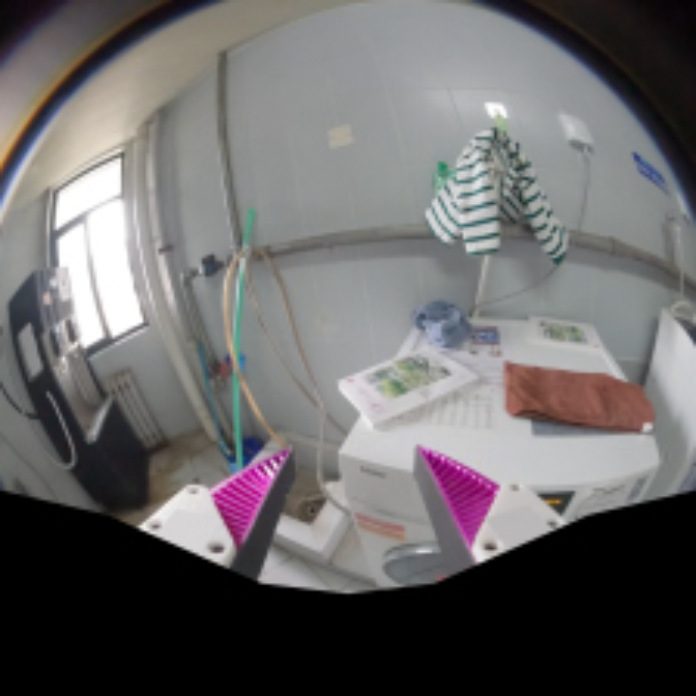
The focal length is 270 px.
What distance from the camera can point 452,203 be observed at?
578mm

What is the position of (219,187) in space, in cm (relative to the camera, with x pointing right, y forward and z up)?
(-63.9, 105.7, 78.6)

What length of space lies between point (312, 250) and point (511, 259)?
674 mm

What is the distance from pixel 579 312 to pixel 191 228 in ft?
6.07

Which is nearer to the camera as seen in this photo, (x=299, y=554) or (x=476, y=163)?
(x=476, y=163)

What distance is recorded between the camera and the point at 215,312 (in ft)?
4.67

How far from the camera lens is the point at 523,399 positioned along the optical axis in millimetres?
362

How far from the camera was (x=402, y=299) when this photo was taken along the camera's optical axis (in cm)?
88.9

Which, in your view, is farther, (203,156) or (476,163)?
(203,156)

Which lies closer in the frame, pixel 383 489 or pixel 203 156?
pixel 383 489

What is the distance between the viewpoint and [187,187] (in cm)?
115.3

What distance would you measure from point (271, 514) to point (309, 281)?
97.9cm

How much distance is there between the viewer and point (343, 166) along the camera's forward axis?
767 millimetres

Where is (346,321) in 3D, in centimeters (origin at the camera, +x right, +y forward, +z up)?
(-0.8, 102.0, 9.6)

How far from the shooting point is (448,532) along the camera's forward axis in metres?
0.08

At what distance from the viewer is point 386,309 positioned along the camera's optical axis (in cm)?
92.8

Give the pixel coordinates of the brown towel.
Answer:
[579, 396]

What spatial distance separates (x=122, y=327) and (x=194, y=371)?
2.720ft
